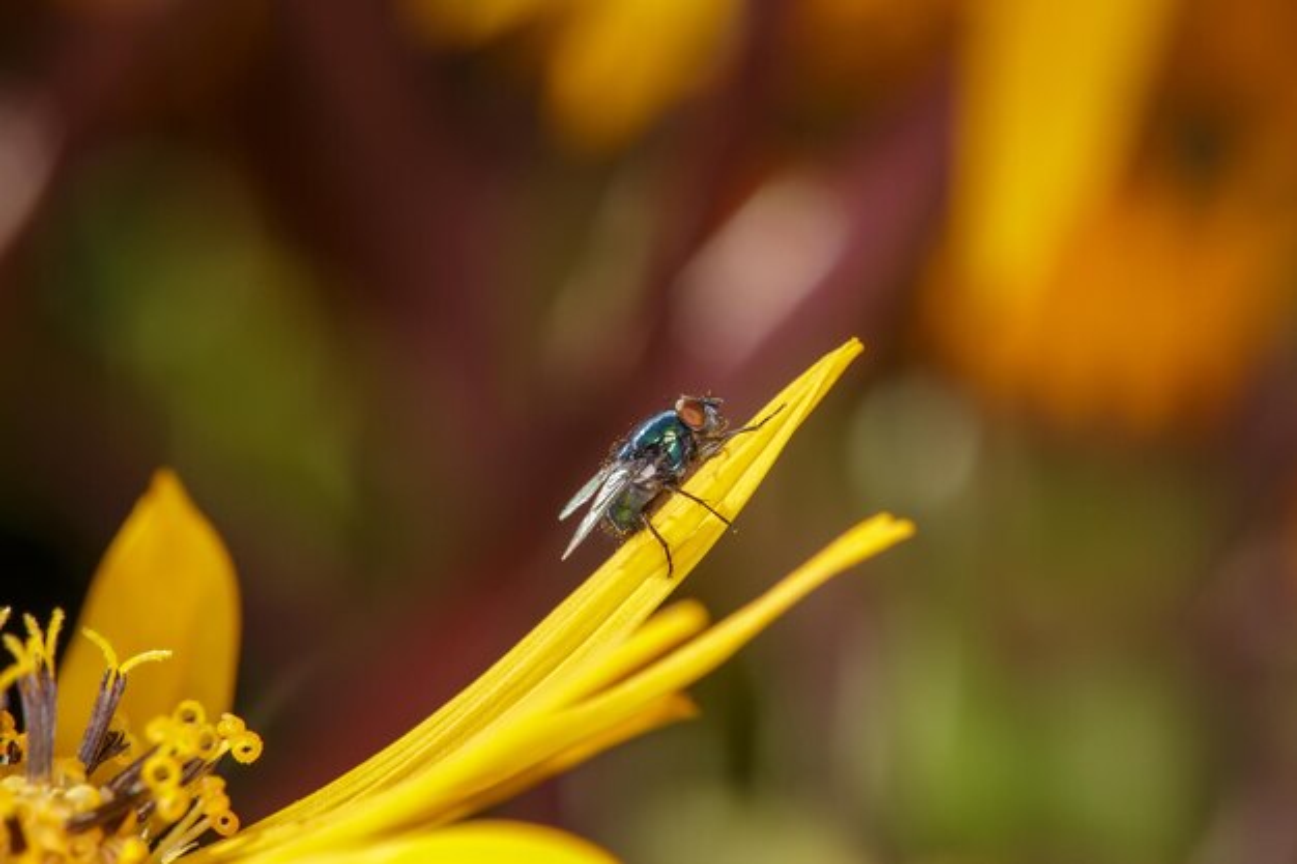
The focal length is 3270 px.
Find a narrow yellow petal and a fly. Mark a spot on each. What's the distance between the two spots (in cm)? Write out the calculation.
Narrow yellow petal: at (597, 601), depth ≈ 13.5 cm
Fly: at (653, 469), depth ≈ 14.0 cm
Gap across the image ≈ 0.6 cm
Depth gap = 14.0 - 13.5 = 0.5 cm
Total distance = √(gap across the image² + depth gap²) = √(0.6² + 0.5²) = 0.8 cm
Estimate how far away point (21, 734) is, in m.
0.15
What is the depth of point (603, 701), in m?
0.12
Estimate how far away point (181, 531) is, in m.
0.15
